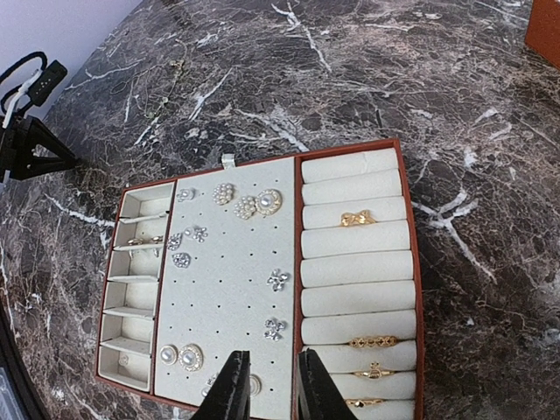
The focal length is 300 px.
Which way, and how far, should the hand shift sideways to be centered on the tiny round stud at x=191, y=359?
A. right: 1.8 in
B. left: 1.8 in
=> B
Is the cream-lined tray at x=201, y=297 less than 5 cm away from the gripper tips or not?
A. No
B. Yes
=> A
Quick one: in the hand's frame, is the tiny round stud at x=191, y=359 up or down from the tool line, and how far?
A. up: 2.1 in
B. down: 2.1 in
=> B
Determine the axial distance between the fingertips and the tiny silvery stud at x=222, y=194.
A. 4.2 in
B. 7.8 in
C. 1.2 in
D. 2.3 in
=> A
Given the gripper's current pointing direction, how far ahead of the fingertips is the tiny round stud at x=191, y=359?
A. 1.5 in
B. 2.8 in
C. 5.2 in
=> A
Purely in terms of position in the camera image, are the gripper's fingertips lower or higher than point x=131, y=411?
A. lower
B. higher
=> B
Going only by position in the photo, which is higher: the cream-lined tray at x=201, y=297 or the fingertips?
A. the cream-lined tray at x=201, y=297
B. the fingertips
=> A
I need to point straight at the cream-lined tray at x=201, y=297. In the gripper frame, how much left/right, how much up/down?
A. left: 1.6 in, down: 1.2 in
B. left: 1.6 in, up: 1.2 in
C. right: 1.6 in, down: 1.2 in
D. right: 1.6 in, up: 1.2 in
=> A
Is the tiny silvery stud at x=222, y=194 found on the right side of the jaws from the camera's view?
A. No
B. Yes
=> A
